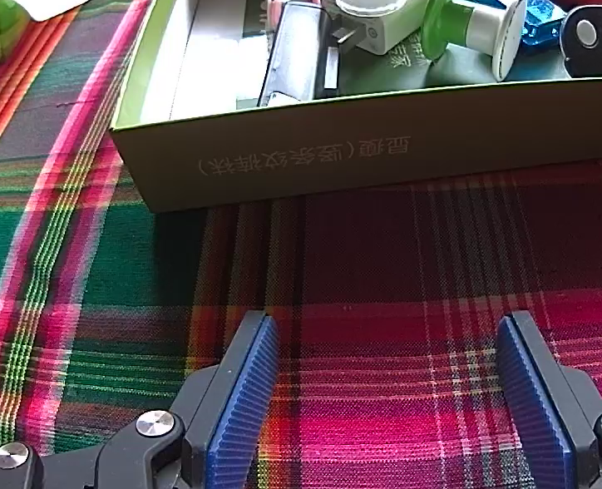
Which sits further from the lens, pixel column 341, row 419 or pixel column 174, row 66?
=> pixel column 174, row 66
Estimate how far from the lens pixel column 285, row 110 is.
=> approximately 0.125 m
Is pixel column 68, row 216 more than 0.12 m from where the picture was taken?
=> yes
How far away does pixel column 444, row 111 sit from the point where this was shot?
=> approximately 0.126 m
Estimate the camera's range to pixel column 247, row 367.
=> approximately 0.101 m
Where along the depth axis is pixel column 373, row 57, counting from the camera?
=> approximately 0.187 m
Between pixel column 174, row 66 and pixel column 285, row 110, what's the distance?
=> approximately 0.088 m
